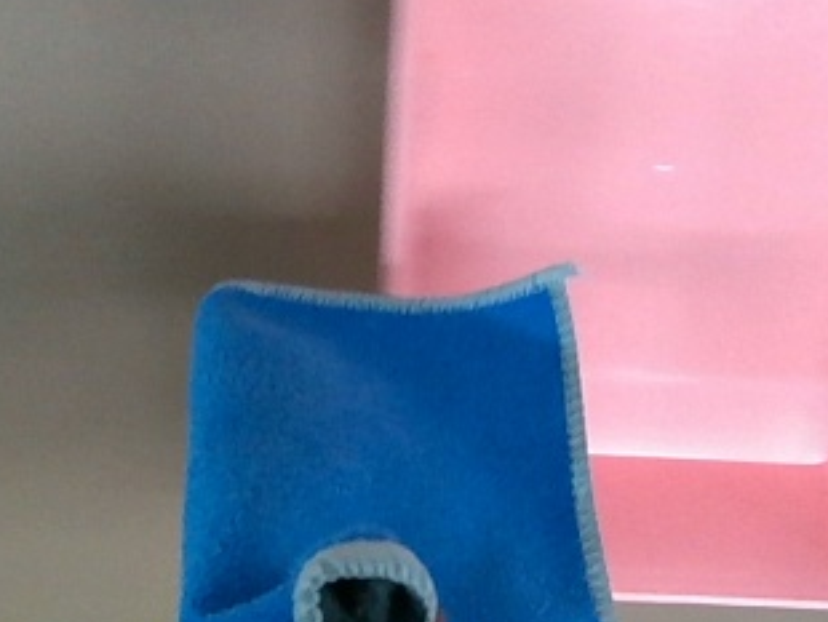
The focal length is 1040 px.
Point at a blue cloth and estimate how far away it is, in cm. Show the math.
Location: (391, 473)
Endpoints: (186, 498), (588, 476)
Span in the image = √((588 - 186)² + (498 - 476)²) = 403 px
Actual span ≈ 7.7 cm
Depth = focal length × actual span / span in the image = 1040 × 7.7 / 403 = 19.9 cm
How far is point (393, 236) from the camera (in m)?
0.42
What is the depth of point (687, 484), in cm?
50.3
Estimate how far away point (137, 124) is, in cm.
45.9
